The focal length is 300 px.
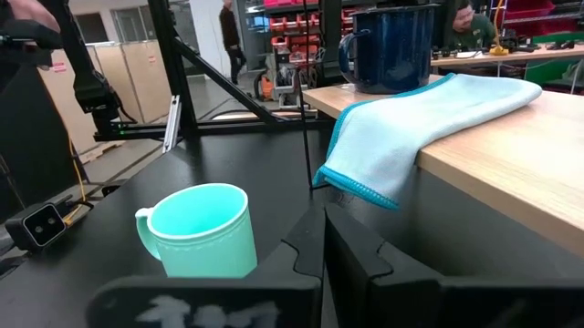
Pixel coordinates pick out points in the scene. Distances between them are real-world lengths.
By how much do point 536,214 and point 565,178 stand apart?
0.037 m

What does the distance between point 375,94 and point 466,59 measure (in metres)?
1.713

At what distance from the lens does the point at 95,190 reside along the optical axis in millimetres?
2617

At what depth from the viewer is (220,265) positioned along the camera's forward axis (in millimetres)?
242

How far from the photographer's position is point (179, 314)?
36mm

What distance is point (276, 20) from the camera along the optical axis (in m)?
2.136

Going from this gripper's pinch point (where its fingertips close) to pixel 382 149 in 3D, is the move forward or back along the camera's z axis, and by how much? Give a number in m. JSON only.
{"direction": "forward", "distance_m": 0.097}

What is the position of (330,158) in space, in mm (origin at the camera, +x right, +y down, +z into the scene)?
(32, -6, 252)

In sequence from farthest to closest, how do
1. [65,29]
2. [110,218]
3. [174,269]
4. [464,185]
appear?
1. [65,29]
2. [110,218]
3. [174,269]
4. [464,185]

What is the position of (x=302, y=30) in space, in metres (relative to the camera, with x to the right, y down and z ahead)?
(0.064, -0.974, 2.130)

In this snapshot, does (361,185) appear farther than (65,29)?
No

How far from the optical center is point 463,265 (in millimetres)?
294

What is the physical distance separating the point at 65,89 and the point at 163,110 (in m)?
1.316

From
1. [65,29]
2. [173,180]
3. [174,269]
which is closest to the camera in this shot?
[174,269]

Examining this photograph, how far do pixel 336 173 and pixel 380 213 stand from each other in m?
0.185

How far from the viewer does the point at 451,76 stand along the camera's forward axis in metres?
0.306

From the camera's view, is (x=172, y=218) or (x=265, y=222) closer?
(x=172, y=218)

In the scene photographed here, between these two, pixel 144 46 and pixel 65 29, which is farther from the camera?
pixel 144 46

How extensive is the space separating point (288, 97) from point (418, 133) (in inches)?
87.66

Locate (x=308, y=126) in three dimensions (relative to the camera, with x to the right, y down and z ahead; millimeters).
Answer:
(37, -95, 722)

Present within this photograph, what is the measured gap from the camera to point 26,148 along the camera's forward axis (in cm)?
201.2

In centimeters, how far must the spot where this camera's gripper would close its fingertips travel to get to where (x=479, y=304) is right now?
7.5

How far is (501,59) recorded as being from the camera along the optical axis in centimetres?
164.7

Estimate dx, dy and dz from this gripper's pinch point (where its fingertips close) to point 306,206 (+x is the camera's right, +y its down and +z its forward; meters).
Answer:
(0.007, 0.040, 0.310)

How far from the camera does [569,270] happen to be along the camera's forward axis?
0.276 meters

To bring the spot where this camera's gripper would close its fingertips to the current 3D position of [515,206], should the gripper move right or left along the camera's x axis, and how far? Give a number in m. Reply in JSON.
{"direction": "right", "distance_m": 0.090}

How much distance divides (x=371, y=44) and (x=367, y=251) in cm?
30.4
